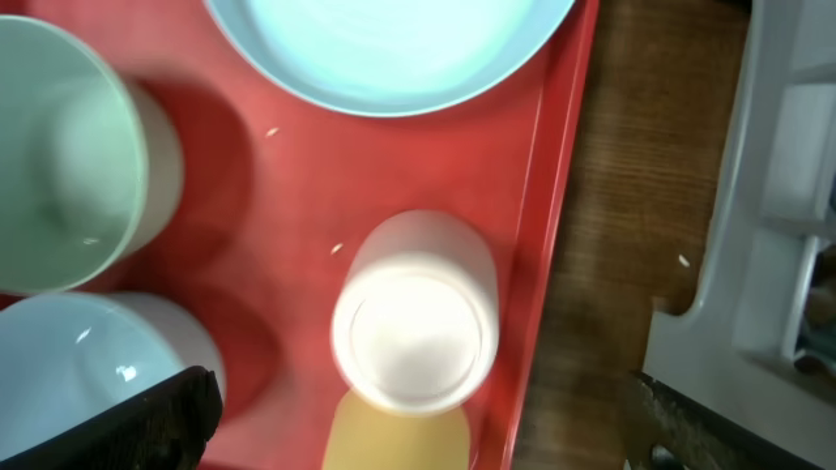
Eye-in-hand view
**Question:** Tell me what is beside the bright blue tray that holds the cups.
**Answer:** The tray holding the cups is red, not blue, and beside it are a brown wooden surface and a grey plastic object.

**Question:** Tell me how far into the scene the point seen at x=417, y=320 sits, measured from the camera. A rough figure will do.
**Answer:** 0.14 m

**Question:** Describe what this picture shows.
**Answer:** A close view from above shows a red tray holding a pale green cup, a light blue cup, a light blue round dish, a white cylindrical object with a round top and a yellow item, next to a brown wooden surface and a grey plastic object, with dark gripper fingers at the bottom edge.

